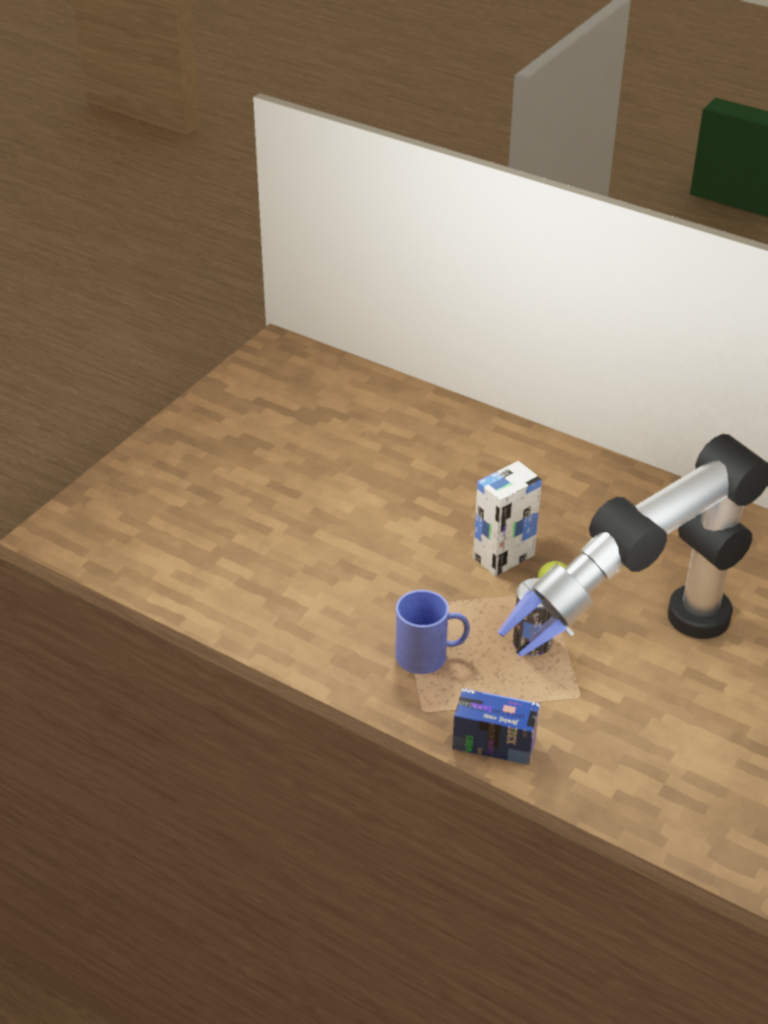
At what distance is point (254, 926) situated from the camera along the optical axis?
220.2 cm

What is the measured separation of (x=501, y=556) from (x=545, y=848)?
0.968 meters

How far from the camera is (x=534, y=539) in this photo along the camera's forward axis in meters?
2.650

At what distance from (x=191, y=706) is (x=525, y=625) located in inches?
27.40

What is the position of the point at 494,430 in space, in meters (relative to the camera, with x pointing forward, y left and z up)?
(2.952, -0.217, 0.160)

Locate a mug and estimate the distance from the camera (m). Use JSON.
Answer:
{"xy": [424, 631], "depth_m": 2.393}

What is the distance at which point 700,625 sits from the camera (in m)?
2.501

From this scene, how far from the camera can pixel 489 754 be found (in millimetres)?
2324

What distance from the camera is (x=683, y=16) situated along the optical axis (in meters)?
6.182

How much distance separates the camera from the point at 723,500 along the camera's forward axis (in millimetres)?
2357

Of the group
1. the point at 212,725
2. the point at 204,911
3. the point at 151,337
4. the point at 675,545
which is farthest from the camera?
the point at 151,337

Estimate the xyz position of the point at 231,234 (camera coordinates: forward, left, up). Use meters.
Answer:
(4.848, 0.492, 0.896)

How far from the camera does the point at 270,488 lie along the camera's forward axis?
281.5 centimetres

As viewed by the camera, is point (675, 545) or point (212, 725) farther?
point (675, 545)

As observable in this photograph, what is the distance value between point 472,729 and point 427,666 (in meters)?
0.182

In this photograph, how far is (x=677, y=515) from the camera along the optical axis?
2.284m

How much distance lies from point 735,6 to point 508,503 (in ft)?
14.606

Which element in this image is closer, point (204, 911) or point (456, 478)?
point (204, 911)
